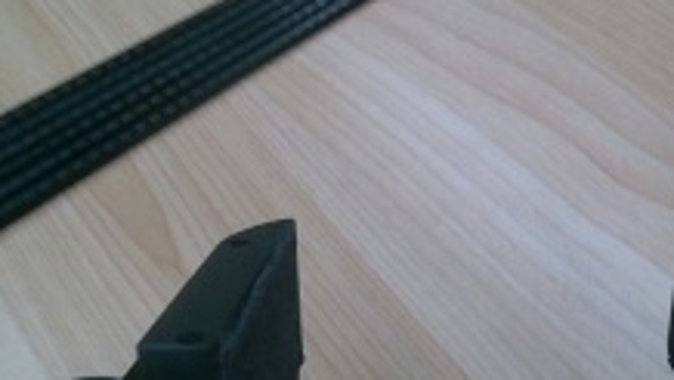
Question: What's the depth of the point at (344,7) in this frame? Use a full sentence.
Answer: Measured from the camera, the point at (344,7) is 226 mm away.

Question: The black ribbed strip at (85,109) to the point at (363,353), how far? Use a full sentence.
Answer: A string stretched from the black ribbed strip at (85,109) to the point at (363,353) would measure 112 mm.

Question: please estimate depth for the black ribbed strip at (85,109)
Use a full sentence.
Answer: Measured from the camera, the black ribbed strip at (85,109) is 210 mm away.

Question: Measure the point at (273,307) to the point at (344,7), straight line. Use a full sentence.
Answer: The 3D distance between the point at (273,307) and the point at (344,7) comes to 157 mm.

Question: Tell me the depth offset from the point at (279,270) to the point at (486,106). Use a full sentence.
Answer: The difference in camera distance, the point at (486,106) minus the point at (279,270), is 108 mm.

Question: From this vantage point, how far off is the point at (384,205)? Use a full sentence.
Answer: The camera is separated from the point at (384,205) by 184 mm.

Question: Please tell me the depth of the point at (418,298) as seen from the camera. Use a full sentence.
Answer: Measured from the camera, the point at (418,298) is 168 mm away.

